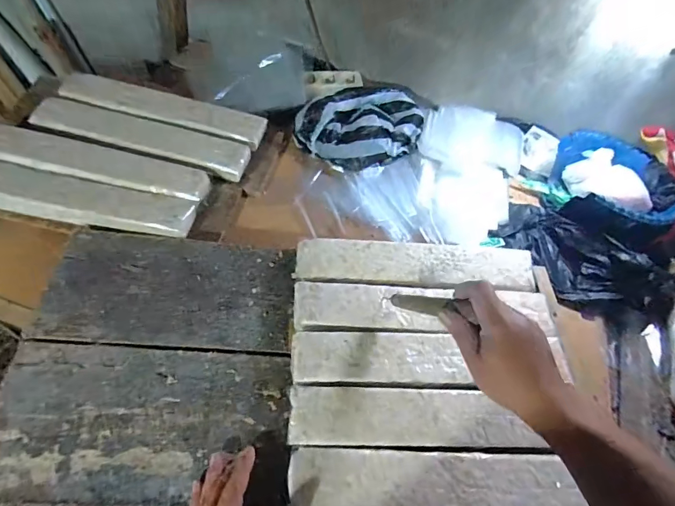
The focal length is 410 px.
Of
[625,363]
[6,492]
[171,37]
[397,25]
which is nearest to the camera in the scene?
[6,492]

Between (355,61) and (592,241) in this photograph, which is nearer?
(592,241)

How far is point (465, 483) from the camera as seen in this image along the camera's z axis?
1.491ft

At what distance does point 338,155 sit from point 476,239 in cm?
29.8

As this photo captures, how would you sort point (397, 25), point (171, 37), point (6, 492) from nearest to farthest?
point (6, 492)
point (397, 25)
point (171, 37)

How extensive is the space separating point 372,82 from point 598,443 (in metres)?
0.785

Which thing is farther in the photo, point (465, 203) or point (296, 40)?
point (296, 40)

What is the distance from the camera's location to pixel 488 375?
0.388m

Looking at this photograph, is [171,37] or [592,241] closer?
[592,241]

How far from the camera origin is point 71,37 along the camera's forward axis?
3.599ft

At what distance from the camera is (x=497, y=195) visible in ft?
2.516

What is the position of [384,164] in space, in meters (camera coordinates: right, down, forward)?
(0.092, -0.174, 0.798)

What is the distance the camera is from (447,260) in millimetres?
623

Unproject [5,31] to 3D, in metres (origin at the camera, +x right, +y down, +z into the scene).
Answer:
(-0.926, -0.619, 1.135)

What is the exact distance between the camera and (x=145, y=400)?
48.7 cm

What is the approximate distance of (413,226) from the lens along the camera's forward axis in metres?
0.724

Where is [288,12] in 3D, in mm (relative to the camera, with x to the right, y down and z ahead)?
(-102, -500, 844)

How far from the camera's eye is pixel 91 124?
712 millimetres

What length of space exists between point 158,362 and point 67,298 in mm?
160

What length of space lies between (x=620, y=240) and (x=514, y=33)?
409 mm

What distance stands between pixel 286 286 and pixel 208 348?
0.139 meters

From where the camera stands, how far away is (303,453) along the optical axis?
453 millimetres

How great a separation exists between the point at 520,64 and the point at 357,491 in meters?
0.769
